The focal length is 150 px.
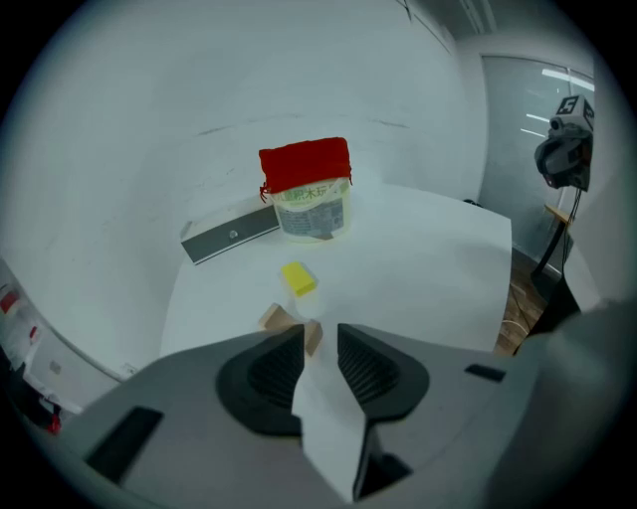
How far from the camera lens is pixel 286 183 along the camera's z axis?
0.236 metres

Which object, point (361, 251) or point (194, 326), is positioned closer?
point (194, 326)

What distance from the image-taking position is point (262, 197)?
28.0cm

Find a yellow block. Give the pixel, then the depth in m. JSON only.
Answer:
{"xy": [297, 279], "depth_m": 0.205}

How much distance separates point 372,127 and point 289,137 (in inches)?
16.25

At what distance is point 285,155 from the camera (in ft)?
0.693

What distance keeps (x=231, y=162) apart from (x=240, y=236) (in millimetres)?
236

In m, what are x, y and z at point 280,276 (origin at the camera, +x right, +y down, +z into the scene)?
(-0.062, 0.037, 0.231)

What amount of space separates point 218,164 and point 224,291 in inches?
14.49

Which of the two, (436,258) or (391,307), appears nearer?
(391,307)

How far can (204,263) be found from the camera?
11.64 inches

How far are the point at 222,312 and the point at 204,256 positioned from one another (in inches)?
7.54

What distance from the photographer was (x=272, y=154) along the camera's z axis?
21.3 cm

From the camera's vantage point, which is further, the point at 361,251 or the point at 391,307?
the point at 361,251

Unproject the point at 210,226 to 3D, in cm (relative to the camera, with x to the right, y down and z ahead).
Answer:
(-25.2, -6.4, 30.0)

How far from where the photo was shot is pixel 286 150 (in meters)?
0.207

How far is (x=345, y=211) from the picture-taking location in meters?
0.297

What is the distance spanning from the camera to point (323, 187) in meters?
0.244

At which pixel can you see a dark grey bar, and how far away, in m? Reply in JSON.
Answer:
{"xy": [231, 236], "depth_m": 0.320}
